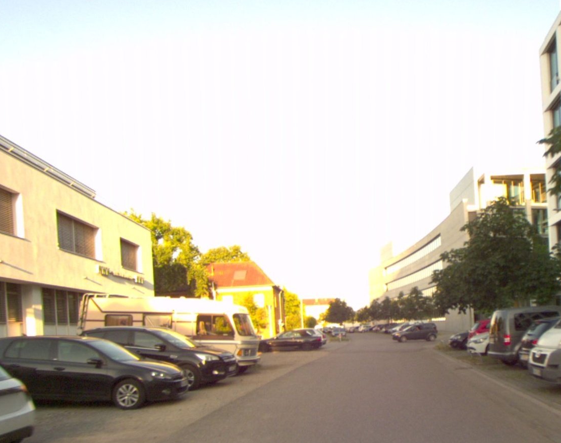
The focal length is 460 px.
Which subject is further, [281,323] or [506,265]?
[281,323]

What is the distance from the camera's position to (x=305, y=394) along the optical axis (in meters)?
10.5

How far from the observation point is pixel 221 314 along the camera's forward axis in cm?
1499

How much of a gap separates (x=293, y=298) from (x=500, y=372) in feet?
160

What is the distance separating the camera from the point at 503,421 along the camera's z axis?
6.69 m

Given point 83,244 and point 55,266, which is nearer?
point 55,266

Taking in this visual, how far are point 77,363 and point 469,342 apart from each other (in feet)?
46.7

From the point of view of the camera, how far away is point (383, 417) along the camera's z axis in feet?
24.7

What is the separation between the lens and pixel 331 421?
729 centimetres

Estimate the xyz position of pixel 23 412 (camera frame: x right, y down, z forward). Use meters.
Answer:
(-3.32, 2.51, 6.14)

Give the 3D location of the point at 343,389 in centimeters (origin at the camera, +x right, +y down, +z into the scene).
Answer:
(161, 420, 1093)

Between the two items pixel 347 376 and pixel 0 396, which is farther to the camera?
pixel 347 376

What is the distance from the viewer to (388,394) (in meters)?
10.0

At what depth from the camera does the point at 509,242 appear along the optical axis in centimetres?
1520

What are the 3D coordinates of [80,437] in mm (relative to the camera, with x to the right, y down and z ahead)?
(-3245, 3534, 7473)

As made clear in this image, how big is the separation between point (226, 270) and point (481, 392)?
140ft

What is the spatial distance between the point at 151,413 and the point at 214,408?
1.25 meters

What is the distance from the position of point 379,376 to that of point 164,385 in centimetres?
697

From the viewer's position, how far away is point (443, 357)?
20.0 metres

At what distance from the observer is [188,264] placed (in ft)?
142

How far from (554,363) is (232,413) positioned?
618cm

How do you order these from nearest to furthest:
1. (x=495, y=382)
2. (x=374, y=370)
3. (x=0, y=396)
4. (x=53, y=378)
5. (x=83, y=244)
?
(x=0, y=396)
(x=53, y=378)
(x=495, y=382)
(x=374, y=370)
(x=83, y=244)

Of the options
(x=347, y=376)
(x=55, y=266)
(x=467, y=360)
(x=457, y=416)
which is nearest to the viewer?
(x=457, y=416)
